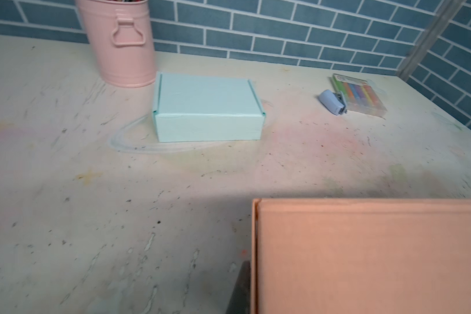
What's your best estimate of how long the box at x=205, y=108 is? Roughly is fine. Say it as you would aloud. Six inches
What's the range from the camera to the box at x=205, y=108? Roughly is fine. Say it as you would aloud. Eleven inches
